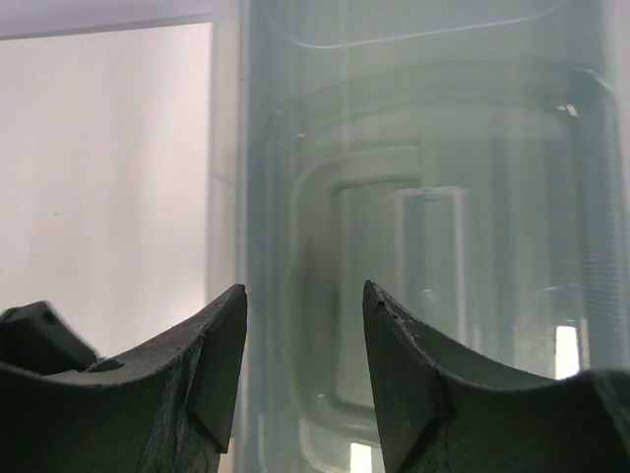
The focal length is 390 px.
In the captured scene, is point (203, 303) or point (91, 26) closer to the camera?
point (203, 303)

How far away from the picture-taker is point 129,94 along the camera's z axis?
0.433m

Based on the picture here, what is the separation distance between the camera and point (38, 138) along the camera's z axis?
455 millimetres

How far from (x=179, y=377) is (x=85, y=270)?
16.68 inches

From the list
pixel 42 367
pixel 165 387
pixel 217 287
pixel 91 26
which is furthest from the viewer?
pixel 91 26

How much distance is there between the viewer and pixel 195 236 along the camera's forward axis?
1.304 ft

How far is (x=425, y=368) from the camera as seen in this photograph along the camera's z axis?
0.242ft

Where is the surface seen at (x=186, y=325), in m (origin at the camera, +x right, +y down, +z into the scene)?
(-0.034, 0.023, 0.101)

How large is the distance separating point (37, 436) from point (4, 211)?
546 millimetres

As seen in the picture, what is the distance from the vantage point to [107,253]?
0.421 metres

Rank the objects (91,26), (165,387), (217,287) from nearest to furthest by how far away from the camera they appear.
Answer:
(165,387)
(217,287)
(91,26)

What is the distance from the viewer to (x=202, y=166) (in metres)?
0.403

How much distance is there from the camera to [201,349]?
3.40 inches

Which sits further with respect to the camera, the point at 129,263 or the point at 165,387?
the point at 129,263

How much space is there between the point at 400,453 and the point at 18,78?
0.600 metres

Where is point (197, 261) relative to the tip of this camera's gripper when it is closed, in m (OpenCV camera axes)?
(-0.117, 0.002, 0.245)

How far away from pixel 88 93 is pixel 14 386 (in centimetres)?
50.9

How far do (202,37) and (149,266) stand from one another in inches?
10.12

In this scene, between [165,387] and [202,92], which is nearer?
[165,387]

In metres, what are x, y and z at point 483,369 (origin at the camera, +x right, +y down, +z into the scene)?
(0.033, 0.025, 0.073)

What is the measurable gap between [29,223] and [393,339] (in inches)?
19.83

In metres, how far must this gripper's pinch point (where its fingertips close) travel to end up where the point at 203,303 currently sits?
0.268

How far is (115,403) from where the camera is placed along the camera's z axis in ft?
0.156

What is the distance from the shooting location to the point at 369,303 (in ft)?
0.435

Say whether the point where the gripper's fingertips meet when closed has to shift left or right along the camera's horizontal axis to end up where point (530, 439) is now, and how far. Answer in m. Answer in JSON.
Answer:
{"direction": "right", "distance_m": 0.029}

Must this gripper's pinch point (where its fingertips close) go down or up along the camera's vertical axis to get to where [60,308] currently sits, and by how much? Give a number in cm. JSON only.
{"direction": "down", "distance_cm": 5.7}

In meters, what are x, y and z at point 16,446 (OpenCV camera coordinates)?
(-0.028, 0.020, 0.036)
